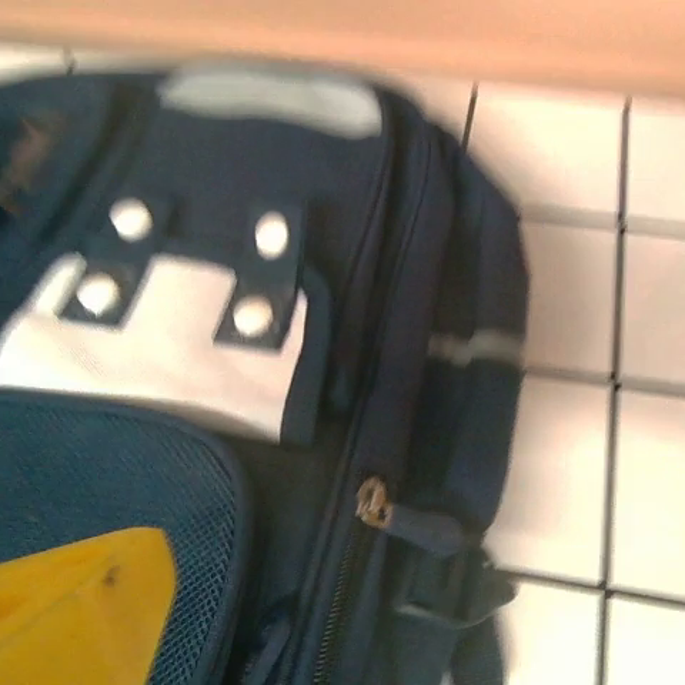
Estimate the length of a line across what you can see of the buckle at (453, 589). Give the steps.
Actual span ≈ 2.5 cm
Edge pixels: (453, 554), (453, 628)
Span in the image = 628 − 554 = 74 px
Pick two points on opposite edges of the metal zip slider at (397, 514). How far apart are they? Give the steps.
Actual span ≈ 4.1 cm
Edge pixels: (358, 493), (461, 548)
Span in the image = √((461 − 358)² + (548 − 493)²) = 117 px
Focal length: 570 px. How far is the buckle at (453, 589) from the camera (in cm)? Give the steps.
Depth = focal length × actual span ÷ span in the image = 570 × 2.5 ÷ 74 = 19.3 cm
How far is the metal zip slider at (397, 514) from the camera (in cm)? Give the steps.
Depth = focal length × actual span ÷ span in the image = 570 × 4.1 ÷ 117 = 20.0 cm
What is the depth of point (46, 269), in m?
0.225
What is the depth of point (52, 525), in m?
0.179
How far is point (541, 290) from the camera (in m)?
0.315
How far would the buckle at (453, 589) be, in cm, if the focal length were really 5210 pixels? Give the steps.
Depth = focal length × actual span ÷ span in the image = 5210 × 2.5 ÷ 74 = 176.0 cm
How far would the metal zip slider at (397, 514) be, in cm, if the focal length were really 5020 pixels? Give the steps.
Depth = focal length × actual span ÷ span in the image = 5020 × 4.1 ÷ 117 = 175.9 cm
